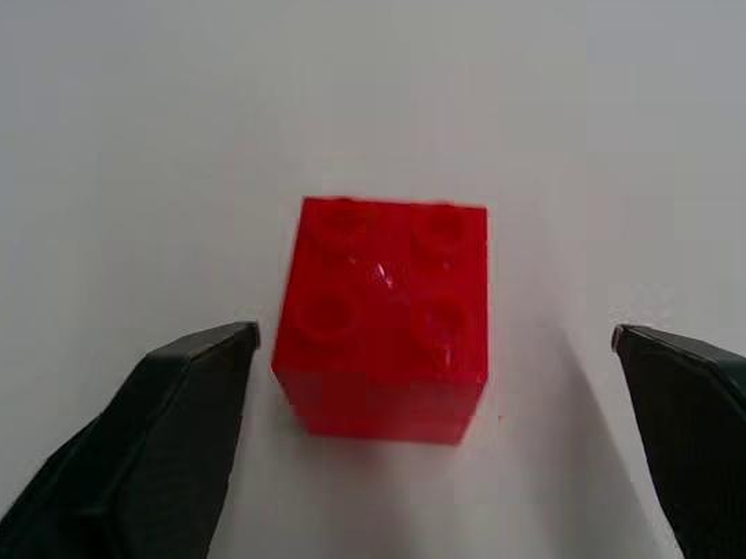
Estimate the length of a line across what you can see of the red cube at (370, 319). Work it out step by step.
Physical span ≈ 3.2 cm
Edges: (281, 313), (487, 327)
Apparent span = √((487 - 281)² + (327 - 313)²) = 206 px
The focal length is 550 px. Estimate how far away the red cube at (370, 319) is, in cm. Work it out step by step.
Distance = focal length · physical span / apparent span = 550 · 3.2 / 206 = 8.5 cm
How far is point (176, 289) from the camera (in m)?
0.13
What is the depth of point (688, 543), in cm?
7.5
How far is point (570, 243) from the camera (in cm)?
13.3
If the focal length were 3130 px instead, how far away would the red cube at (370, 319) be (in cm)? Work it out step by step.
Distance = focal length · physical span / apparent span = 3130 · 3.2 / 206 = 48.6 cm
